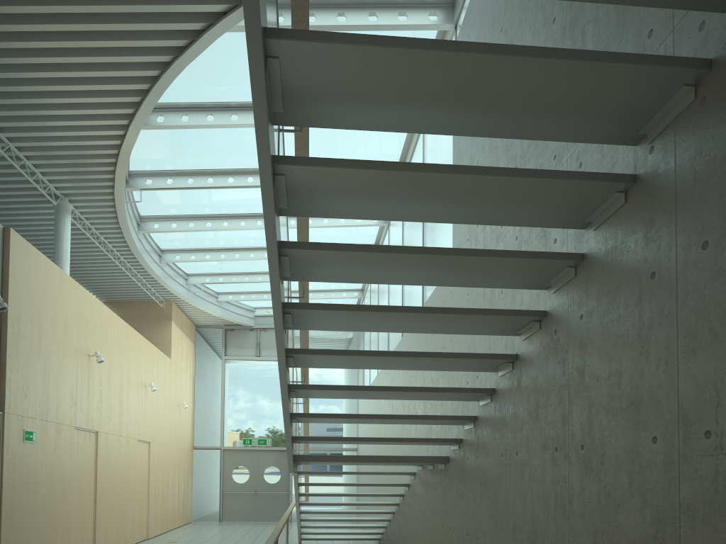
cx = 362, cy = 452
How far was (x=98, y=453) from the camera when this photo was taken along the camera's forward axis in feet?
31.3

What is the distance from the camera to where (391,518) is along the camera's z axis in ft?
33.1

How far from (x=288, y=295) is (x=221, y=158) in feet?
17.3

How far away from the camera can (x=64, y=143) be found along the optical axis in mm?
7109

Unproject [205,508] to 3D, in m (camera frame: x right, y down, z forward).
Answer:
(-4.52, 1.61, 17.25)

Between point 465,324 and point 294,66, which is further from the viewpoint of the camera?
point 465,324

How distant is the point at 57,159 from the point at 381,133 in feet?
13.7

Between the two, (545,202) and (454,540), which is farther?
(454,540)

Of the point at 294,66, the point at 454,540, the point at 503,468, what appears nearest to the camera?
the point at 294,66

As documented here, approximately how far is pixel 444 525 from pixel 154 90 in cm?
533

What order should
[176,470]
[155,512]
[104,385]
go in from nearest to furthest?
[104,385] < [155,512] < [176,470]

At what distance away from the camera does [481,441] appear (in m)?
4.77

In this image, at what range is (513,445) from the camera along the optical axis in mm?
4021

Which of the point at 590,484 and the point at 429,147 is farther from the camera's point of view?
the point at 429,147

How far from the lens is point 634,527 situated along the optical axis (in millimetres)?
2508

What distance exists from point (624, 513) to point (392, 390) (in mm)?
2127

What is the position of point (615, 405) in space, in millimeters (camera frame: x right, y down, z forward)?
(1123, -208, 2683)

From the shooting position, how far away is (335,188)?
8.51 ft

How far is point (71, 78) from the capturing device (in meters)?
6.03

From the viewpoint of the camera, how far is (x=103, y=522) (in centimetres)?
979

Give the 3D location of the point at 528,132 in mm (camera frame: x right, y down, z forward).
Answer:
(669, -1295, 2435)

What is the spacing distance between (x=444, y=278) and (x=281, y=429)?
47.6ft

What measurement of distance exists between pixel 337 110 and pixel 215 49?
5230 mm
